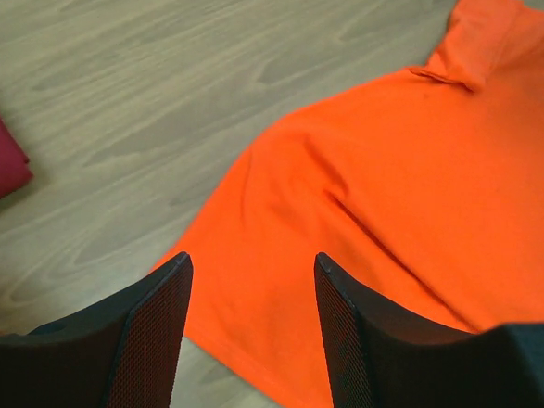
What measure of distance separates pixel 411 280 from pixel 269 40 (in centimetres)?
28.8

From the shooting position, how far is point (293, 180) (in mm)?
353

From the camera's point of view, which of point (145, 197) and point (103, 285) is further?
point (145, 197)

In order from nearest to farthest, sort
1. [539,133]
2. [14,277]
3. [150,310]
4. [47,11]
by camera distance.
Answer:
[150,310] → [14,277] → [47,11] → [539,133]

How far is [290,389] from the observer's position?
303mm

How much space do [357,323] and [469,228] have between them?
0.34m

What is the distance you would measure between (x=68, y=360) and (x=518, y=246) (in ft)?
1.39

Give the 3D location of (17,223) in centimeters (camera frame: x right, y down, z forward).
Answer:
(-22.3, 1.7, 31.1)

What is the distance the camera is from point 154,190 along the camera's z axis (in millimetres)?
335

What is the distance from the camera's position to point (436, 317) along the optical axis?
0.34 m

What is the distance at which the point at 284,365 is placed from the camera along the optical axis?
1.005 feet

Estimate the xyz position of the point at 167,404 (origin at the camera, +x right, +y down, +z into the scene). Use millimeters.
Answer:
(-33, 64, 112)

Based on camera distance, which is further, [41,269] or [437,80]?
[437,80]

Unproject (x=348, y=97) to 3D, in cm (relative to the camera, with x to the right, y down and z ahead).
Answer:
(8.1, -11.2, 38.6)

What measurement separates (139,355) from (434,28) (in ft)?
1.55

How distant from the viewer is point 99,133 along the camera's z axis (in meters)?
0.34

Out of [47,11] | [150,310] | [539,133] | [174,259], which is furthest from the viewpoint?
[539,133]

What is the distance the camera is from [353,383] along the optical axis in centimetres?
8.3

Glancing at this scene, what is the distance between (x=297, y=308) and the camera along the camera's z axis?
0.32 meters

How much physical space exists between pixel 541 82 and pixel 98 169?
1.630 feet

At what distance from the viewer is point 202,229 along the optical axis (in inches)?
12.97

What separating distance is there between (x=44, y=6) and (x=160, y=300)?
40.3 cm

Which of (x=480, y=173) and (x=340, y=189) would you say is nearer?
(x=340, y=189)
